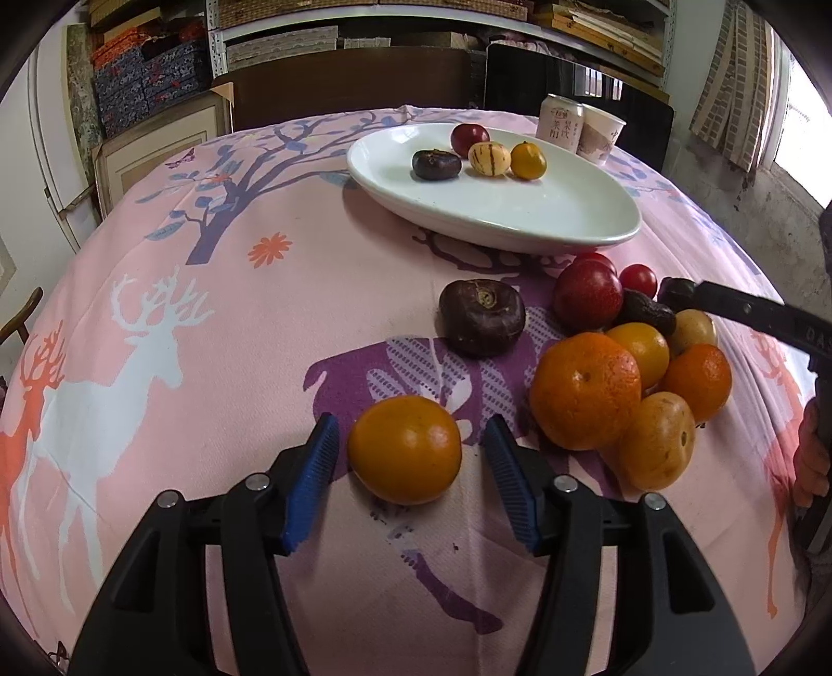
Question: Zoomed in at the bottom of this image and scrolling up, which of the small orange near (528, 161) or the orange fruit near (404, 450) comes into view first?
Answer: The orange fruit

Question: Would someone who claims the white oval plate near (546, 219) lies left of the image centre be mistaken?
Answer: Yes

